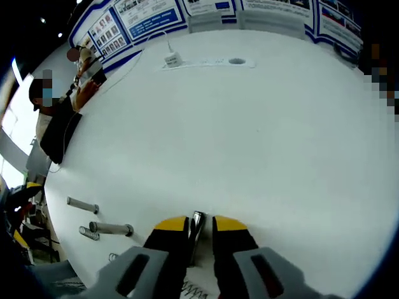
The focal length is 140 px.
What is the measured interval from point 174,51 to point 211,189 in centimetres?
35.4

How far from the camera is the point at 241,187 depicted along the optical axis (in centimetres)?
13.0

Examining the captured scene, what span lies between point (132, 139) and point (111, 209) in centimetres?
11.8

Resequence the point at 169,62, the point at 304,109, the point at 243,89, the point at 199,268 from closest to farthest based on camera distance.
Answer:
the point at 199,268 → the point at 304,109 → the point at 243,89 → the point at 169,62

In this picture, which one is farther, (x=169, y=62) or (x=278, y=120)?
(x=169, y=62)

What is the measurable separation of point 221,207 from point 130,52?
3170mm

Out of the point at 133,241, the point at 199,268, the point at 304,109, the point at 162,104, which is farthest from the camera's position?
the point at 162,104

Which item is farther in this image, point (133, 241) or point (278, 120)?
point (278, 120)

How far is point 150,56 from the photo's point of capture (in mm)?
489

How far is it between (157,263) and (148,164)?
141mm

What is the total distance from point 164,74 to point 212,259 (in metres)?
0.389

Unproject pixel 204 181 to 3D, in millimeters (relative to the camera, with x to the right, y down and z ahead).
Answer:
(6, 35, 143)

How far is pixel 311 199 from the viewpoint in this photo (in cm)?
10.0

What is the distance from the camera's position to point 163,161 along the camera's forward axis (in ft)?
0.556

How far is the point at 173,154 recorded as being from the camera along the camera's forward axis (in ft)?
0.559

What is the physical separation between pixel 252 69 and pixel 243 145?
0.201 meters

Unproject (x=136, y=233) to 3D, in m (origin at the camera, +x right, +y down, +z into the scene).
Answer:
(-0.078, 0.101, 0.126)

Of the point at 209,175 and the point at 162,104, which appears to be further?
the point at 162,104

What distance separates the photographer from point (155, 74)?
1.094 feet

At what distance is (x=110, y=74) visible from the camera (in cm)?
268.0

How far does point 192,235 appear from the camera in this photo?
4.03 inches

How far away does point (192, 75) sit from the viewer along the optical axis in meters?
0.269

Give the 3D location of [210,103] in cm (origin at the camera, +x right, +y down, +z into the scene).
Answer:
(1.7, -7.3, 20.4)
